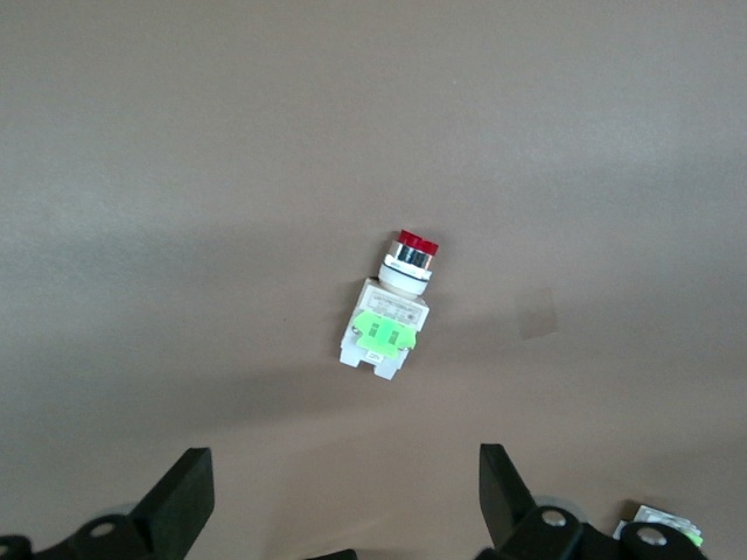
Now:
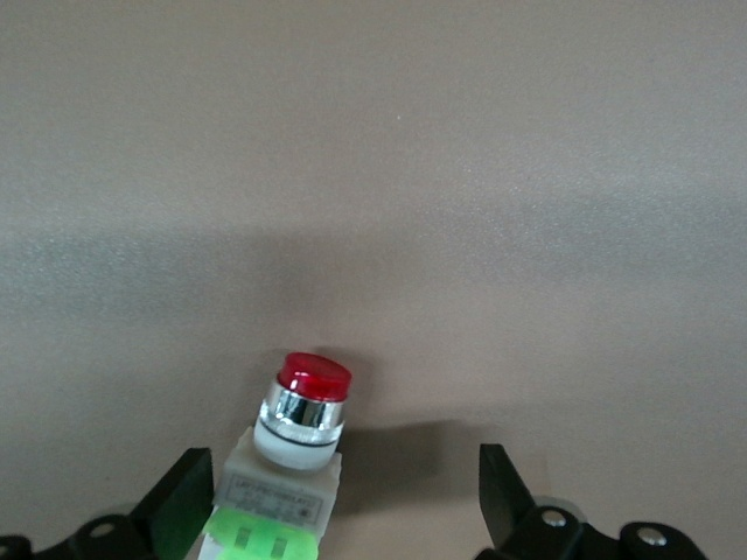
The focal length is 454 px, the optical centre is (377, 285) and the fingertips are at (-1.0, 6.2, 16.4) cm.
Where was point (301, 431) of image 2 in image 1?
[410, 269]
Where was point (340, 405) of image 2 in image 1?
[433, 258]
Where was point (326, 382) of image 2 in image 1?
[425, 243]
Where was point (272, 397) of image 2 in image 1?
[393, 250]
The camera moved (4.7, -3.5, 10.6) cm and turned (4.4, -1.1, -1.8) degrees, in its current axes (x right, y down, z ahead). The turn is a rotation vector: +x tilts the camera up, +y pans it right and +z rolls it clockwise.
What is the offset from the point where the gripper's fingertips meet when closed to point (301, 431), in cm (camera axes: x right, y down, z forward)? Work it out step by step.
In image 1: (410, 269)
Lens distortion: small
With the camera's turn undone = (410, 269) rotated by (-4.4, 1.1, 1.8) degrees = (419, 305)
Shift in y = 305 - 431 = -126 px
Pixels from centre = 305 - 285 = 20 px
Depth = (focal length * move down - pixels from centre * move ahead) / shift = (454 * (-3.5) - 20 * 10.6) / (-126) = (-1589 - 212) / (-126) = -1801 / (-126) = 14.3 cm
Right of the camera = (x - centre x) * depth / focal length = (301 - 377) * 14.3 / 454 = -2.4 cm
Down from the camera = (y - centre y) * depth / focal length = (431 - 285) * 14.3 / 454 = 4.6 cm
Offset = (right, down, depth) - fingertips = (-2.4, 4.6, 14.3) - (-1.0, 6.2, 16.4) = (-1.4, -1.6, -2.1) cm
Is that point where the fingertips would close? maybe
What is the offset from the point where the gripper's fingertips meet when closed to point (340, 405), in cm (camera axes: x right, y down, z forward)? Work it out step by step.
In image 1: (433, 258)
Lens distortion: small
With the camera's turn undone = (433, 258) rotated by (-4.4, 1.1, 1.8) degrees = (442, 295)
Shift in y = 295 - 405 = -110 px
Pixels from centre = 295 - 285 = 10 px
Depth = (focal length * move down - pixels from centre * move ahead) / shift = (454 * (-3.5) - 10 * 10.6) / (-110) = (-1589 - 106) / (-110) = -1695 / (-110) = 15.4 cm
Right of the camera = (x - centre x) * depth / focal length = (340 - 377) * 15.4 / 454 = -1.3 cm
Down from the camera = (y - centre y) * depth / focal length = (405 - 285) * 15.4 / 454 = 4.1 cm
Offset = (right, down, depth) - fingertips = (-1.3, 4.1, 15.4) - (-1.0, 6.2, 16.4) = (-0.3, -2.1, -1.0) cm
Is that point where the fingertips would close? no
